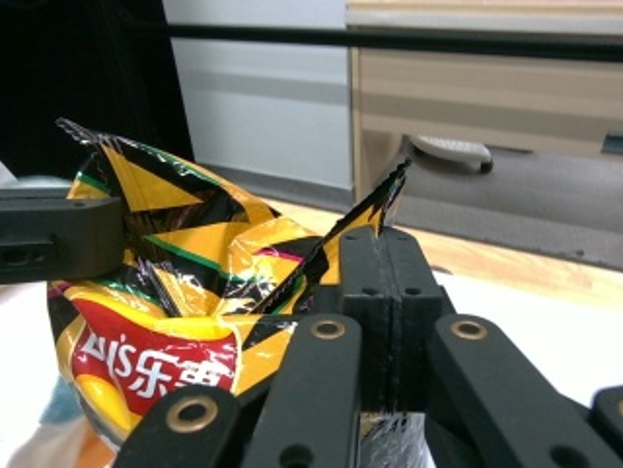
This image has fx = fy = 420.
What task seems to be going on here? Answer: Grippers seem to be handling or opening a snack bag.
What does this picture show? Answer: Black robotic grippers are at a crumpled, shiny yellow, black and red snack bag above a light-coloured surface in an indoor room.
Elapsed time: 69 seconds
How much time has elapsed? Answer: 69 seconds have elapsed.
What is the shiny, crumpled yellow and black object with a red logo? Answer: A snack bag
How far into the scene is the bag at (185, 283), counting from the camera? Use a full sentence. Answer: Looking through the camera, the bag at (185, 283) is about 0.16 m away.
